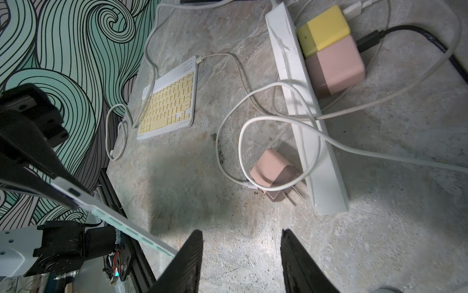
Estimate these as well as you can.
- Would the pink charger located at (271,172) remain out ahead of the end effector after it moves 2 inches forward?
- yep
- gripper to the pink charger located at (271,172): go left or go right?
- right
